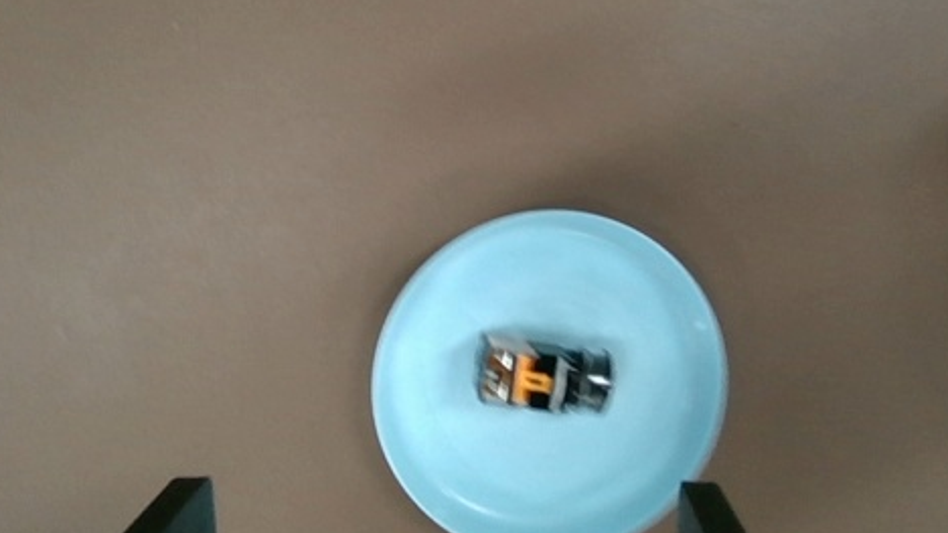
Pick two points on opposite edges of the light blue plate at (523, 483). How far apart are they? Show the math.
True size ~ 18.8 cm
Edge pixels: (373, 385), (726, 385)
Size in pixels = 726 - 373 = 353 px
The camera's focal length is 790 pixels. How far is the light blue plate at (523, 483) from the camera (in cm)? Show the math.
Distance = focal length * true size / size in pixels = 790 * 18.8 / 353 = 42.1 cm
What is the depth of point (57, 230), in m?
0.395
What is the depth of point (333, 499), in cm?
42.3
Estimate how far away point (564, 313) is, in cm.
42.2
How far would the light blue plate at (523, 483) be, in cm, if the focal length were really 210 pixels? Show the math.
Distance = focal length * true size / size in pixels = 210 * 18.8 / 353 = 11.2 cm
